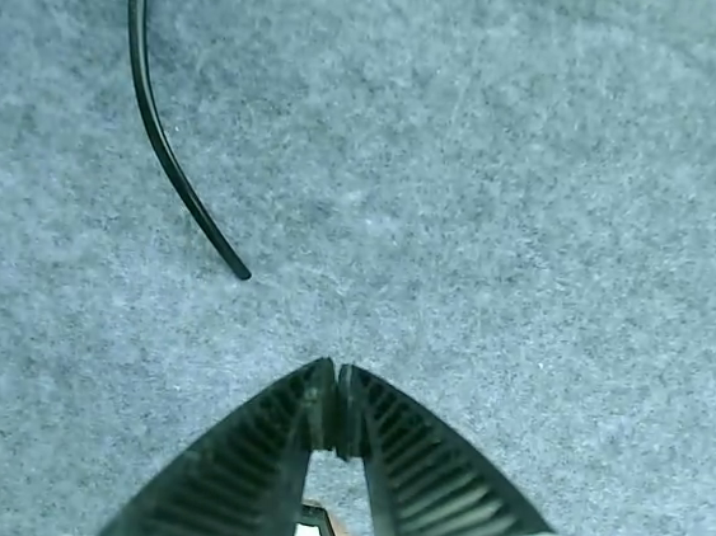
(1) Tell me how far into the scene the spot at pixel 331,417 sits, measured from the camera. Reply in plain English.
Solution: Somewhere near 11.9cm.
(2) How far is the spot at pixel 684,231 from me, looking through this camera? Reply in plain English.
Solution: I'd estimate 21.2cm.
(3) What's the distance to the spot at pixel 461,126 from the camera position? Reply in plain English.
Solution: The depth is 19.8cm.
